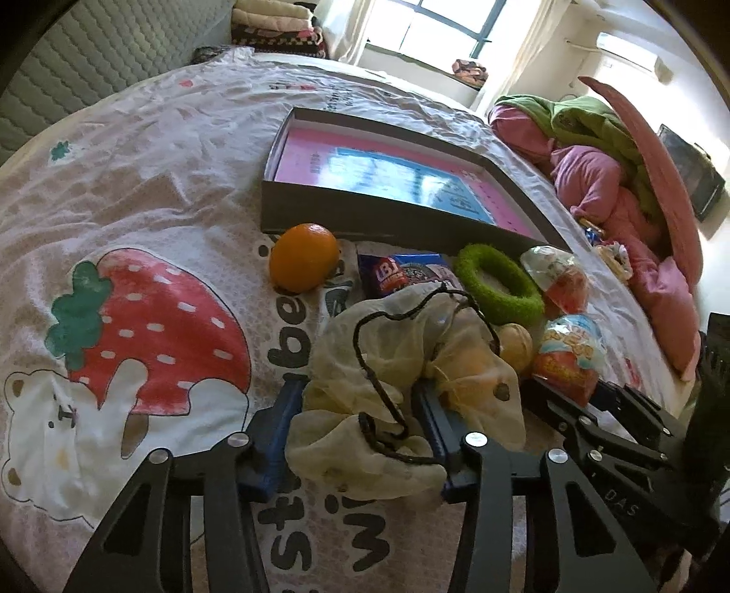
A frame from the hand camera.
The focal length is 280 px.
how wide would u say the whole orange fruit is
(in inches)
Answer:
about 1.2 inches
Along the viewing direction, how far away is the whole orange fruit, in inches?
Answer:
about 5.3 inches
Can you estimate how far the whole orange fruit at [305, 254] is from the bed sheet at [140, 192], in inches?
Answer:
about 6.2 inches
